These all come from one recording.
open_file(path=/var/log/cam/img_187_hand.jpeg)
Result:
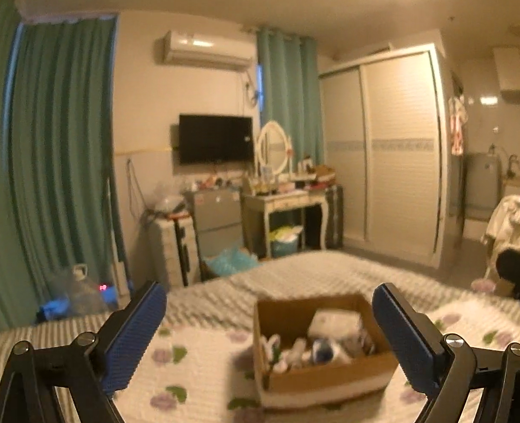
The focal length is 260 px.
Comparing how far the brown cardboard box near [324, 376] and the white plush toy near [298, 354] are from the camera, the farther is the white plush toy.
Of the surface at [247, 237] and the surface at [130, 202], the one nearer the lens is the surface at [130, 202].
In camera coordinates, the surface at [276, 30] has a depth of 2.40 metres.
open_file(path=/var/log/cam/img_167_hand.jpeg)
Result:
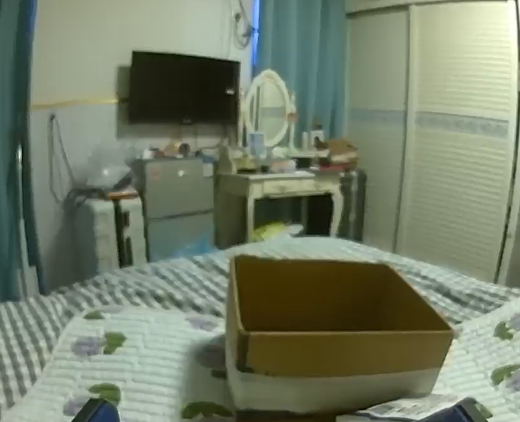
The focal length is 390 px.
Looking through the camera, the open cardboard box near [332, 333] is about 0.31 metres away.
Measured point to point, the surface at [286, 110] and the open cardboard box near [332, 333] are 2.53 metres apart.
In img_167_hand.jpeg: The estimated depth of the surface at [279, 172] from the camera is 2.42 metres.
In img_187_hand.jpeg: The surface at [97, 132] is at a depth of 1.73 metres.
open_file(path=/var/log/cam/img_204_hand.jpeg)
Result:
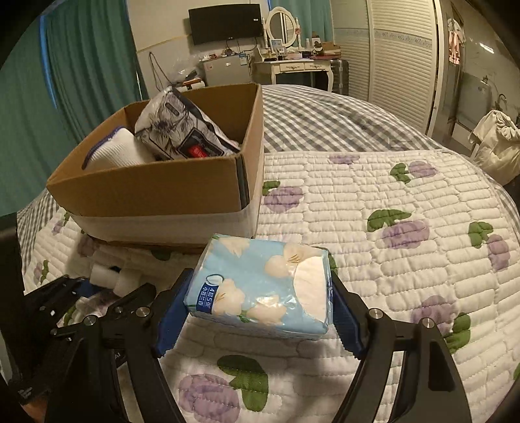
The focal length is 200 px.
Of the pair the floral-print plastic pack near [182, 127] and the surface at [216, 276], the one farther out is the floral-print plastic pack near [182, 127].
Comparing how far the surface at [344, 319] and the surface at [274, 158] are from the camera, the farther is the surface at [274, 158].
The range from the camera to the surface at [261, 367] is 0.11 metres.
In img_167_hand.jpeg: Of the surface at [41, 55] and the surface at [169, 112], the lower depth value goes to the surface at [41, 55].
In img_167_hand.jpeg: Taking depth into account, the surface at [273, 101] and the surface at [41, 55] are 1.52 metres apart.
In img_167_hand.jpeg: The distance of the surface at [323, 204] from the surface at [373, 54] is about 1.25 metres.
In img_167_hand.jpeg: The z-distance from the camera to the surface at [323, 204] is 2.71 metres.
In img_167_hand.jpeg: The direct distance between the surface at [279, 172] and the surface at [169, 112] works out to 0.77 metres.
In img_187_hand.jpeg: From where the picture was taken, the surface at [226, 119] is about 2.25 metres away.
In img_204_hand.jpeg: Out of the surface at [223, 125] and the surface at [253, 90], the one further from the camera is the surface at [223, 125].
